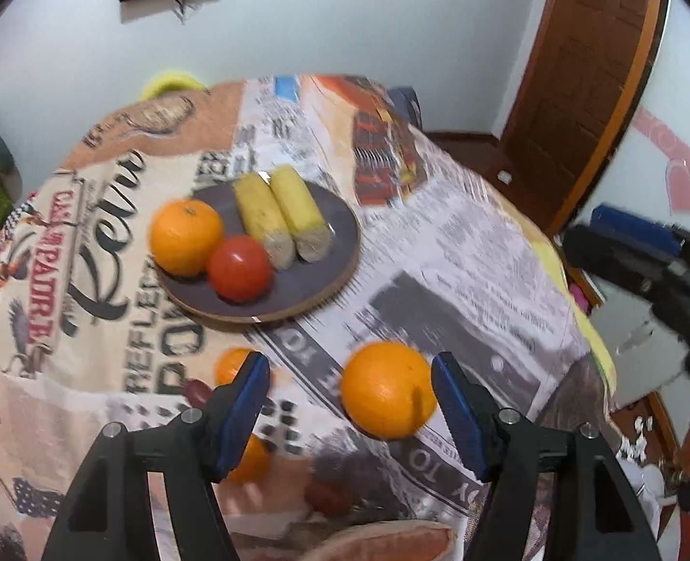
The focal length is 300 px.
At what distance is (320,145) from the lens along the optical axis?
378mm

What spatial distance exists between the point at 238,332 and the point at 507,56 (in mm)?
2223

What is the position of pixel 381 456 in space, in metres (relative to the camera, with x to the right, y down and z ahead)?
(0.022, 0.112, 0.163)

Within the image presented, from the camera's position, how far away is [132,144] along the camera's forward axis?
33.4 cm

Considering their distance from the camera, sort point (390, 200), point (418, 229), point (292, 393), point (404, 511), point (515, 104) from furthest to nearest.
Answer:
point (515, 104) > point (390, 200) > point (418, 229) > point (292, 393) > point (404, 511)

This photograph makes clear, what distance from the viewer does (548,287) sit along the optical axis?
0.28m

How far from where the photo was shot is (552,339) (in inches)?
9.13

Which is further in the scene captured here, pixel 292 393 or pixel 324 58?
pixel 324 58

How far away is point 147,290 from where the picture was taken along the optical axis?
0.723ft

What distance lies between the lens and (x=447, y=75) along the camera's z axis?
4.478ft

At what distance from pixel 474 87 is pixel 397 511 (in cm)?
210.1

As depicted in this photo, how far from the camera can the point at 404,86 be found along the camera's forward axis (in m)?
1.25

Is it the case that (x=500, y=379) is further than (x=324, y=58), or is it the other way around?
(x=324, y=58)

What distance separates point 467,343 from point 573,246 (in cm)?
15.5

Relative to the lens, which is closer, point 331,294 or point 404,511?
point 404,511

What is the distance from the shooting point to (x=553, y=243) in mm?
1127

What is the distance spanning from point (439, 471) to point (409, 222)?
0.785 ft

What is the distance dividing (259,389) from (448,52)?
6.052 feet

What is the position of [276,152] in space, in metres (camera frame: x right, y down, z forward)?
(-0.094, -0.176, 0.373)

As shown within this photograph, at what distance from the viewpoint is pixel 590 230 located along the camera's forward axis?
0.08 meters

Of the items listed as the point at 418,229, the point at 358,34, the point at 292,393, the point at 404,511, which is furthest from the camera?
the point at 358,34

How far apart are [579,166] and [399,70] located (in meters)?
1.24

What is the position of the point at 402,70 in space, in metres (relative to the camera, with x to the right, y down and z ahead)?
(0.296, -1.111, 1.258)
